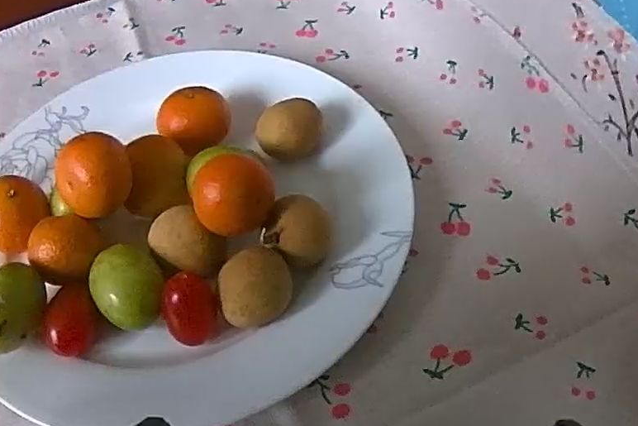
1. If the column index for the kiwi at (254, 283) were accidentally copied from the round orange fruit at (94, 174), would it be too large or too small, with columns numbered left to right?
Too small.
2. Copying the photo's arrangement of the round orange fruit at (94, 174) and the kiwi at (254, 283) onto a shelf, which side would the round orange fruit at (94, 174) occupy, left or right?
Left.
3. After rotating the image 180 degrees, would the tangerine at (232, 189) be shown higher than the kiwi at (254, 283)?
No.
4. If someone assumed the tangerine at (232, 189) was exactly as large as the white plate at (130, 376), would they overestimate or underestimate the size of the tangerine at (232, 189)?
Overestimate.
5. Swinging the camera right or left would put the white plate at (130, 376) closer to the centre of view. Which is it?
Left.
